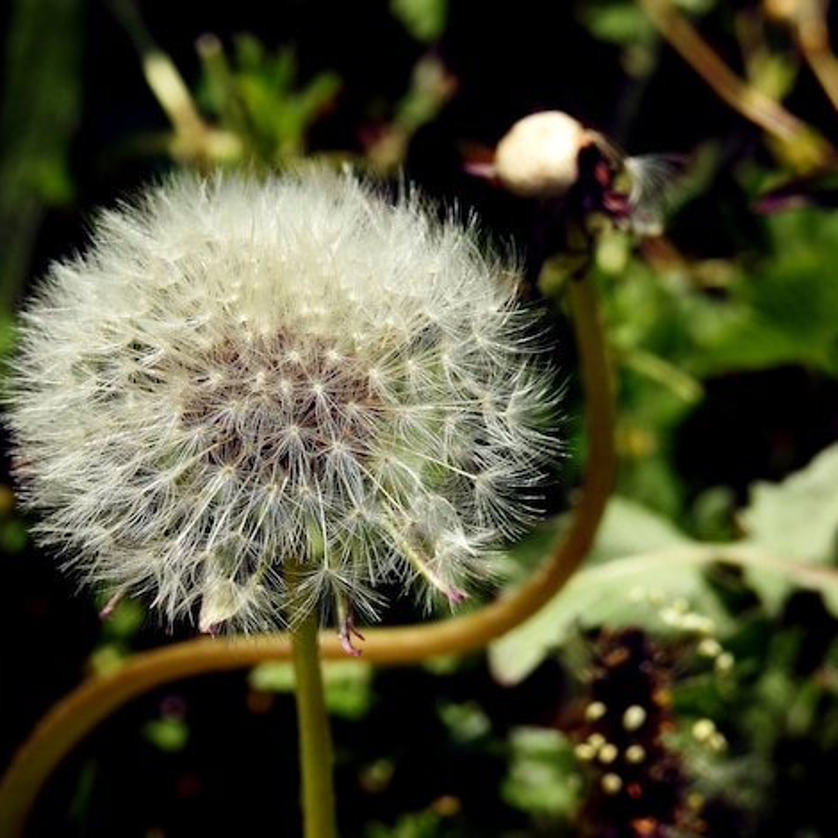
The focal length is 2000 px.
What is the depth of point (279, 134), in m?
0.24
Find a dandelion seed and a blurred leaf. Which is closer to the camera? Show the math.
Dandelion seed: pixel (275, 405), depth ≈ 15.5 cm
Blurred leaf: pixel (616, 591), depth ≈ 19.5 cm
Comparison: 15.5 < 19.5
Closer to the camera: dandelion seed
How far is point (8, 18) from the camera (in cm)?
28.0
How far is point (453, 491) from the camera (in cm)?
15.6
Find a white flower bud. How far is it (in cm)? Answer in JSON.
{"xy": [541, 156], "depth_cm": 15.5}
